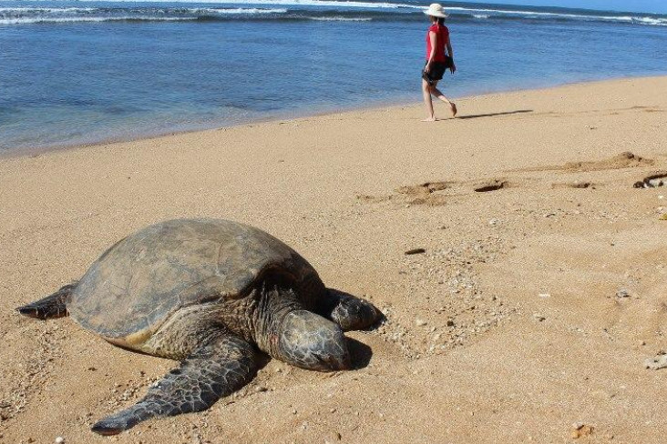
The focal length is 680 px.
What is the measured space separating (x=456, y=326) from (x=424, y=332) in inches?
7.5

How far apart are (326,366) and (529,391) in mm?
1037

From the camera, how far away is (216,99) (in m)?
13.1

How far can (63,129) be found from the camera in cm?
1032

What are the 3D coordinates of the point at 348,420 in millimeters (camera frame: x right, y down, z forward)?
(69, 907, 3132)

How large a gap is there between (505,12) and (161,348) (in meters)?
75.9

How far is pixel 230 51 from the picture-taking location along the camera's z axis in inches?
819

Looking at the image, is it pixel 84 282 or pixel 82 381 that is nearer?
pixel 82 381

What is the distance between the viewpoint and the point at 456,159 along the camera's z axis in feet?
25.6

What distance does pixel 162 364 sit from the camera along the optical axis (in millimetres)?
3877

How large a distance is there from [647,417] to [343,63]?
16.9m

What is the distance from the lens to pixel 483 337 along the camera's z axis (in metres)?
3.79

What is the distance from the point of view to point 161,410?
10.7ft

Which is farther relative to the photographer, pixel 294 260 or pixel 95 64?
pixel 95 64

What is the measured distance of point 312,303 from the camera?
4.23 m

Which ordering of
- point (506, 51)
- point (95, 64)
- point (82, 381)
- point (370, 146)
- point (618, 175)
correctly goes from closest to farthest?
point (82, 381)
point (618, 175)
point (370, 146)
point (95, 64)
point (506, 51)

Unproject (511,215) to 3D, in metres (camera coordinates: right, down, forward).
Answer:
(1.48, -0.06, 5.62)

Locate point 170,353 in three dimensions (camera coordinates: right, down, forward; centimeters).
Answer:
(-92, 74, 388)

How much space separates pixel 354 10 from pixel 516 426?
54.3 m

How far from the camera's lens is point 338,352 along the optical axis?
3.59m

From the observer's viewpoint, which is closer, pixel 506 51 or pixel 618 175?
pixel 618 175

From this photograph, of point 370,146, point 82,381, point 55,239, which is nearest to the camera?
point 82,381

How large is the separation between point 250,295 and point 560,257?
2.21 m
